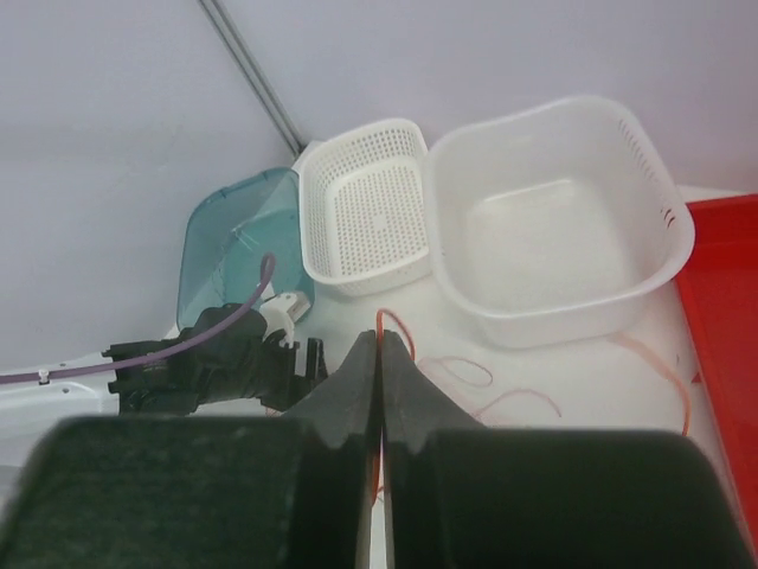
Width of the white basket at pixel (559, 219) please. Use cm. A rough figure will do. Leave out the unit.
Answer: 29
What's the length of the vector from the teal container at pixel (249, 219) to the white basket at pixel (559, 219) in cm? A rough figure will do. Leave out the unit.
Answer: 62
What's the distance from my viewpoint to the teal container in cm? A rough figure will do. Leave out the unit.
Answer: 98
